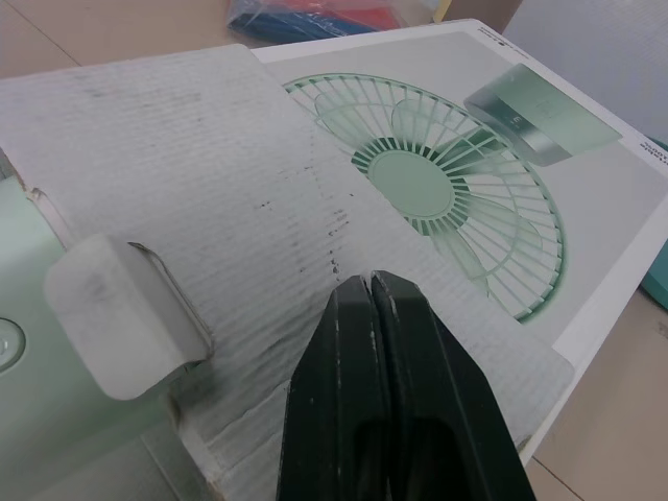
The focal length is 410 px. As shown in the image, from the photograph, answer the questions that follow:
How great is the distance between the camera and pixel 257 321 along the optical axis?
0.093 meters

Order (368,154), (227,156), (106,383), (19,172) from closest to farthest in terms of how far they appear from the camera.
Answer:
(106,383) → (19,172) → (227,156) → (368,154)

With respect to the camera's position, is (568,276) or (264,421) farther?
(568,276)

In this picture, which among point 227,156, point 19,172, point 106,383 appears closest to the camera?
point 106,383

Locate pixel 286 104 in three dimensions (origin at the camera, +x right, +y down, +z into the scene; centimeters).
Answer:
(-1.6, -4.8, 13.5)

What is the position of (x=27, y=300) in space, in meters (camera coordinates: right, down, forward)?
(-0.063, 0.010, 0.083)

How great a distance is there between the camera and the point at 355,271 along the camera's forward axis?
110mm

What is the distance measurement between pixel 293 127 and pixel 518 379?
97 millimetres

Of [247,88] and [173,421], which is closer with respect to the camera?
[173,421]

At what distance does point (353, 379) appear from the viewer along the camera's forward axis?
0.219 feet

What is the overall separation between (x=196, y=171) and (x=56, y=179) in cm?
3.1

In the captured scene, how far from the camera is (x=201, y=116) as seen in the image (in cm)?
11.9

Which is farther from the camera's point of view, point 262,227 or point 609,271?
point 609,271

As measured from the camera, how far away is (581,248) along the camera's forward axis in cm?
13.4

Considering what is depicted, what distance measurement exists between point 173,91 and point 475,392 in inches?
4.45

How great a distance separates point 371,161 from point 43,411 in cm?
11.0

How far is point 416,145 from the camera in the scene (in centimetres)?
14.7

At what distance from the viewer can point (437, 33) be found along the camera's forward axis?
0.207 m

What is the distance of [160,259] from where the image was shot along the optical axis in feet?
0.289

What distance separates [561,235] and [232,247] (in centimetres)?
10.7

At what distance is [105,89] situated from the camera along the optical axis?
11.1 cm

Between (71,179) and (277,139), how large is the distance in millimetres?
56

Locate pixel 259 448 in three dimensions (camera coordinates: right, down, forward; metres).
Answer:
(-0.014, 0.038, 0.078)
